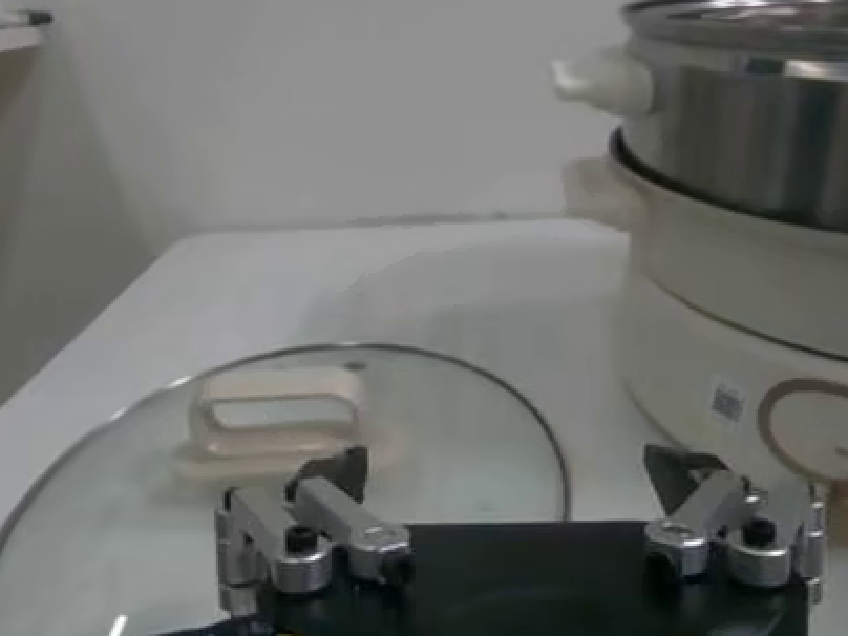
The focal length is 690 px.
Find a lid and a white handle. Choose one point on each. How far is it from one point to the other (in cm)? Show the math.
Lid: at (99, 578), depth ≈ 31.6 cm
White handle: at (599, 78), depth ≈ 32.9 cm
Offset in the image plane ≈ 33.0 cm
Depth offset = 32.9 − 31.6 = 1.3 cm
Total distance = √(offset in the image plane² + depth offset²) = √(33.0² + 1.3²) = 33.0 cm
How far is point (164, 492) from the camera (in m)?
0.365
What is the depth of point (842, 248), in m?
0.263
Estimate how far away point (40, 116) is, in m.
0.666
